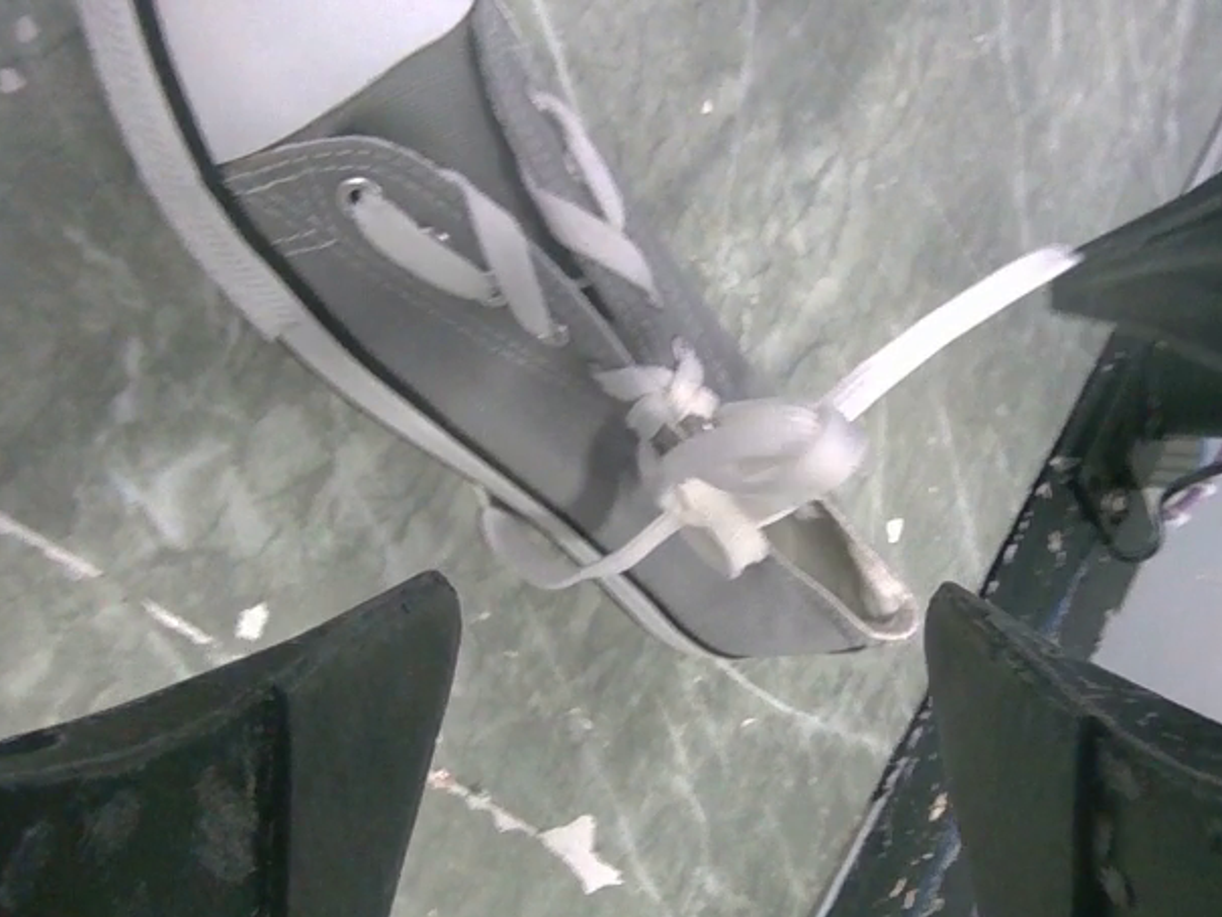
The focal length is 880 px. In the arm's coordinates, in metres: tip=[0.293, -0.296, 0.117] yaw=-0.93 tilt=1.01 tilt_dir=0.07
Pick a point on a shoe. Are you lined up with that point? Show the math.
Shoe: pixel (537, 385)
Going straight down, the gripper lands at: (428, 523)
Gap right in the image ≈ 0.011 m
Gap up in the image ≈ 0.036 m
Image right, in the arm's axes = (cos(yaw), sin(yaw)) = (cos(-0.93), sin(-0.93)) = (0.598, -0.802)
Image up, in the arm's axes = (-sin(yaw), cos(yaw)) = (0.802, 0.598)
Move = gap right × image right + gap up × image up = 0.011 × (0.598, -0.802) + 0.036 × (0.802, 0.598) = (0.035, 0.013) m
Goal = tip + move = (0.293, -0.296) + (0.035, 0.013) = (0.328, -0.283) m
Distance to move = √(0.035² + 0.013²) = 0.037 m
Lined up (within 0.02 m)? 0.037 ≥ 0.02, so no
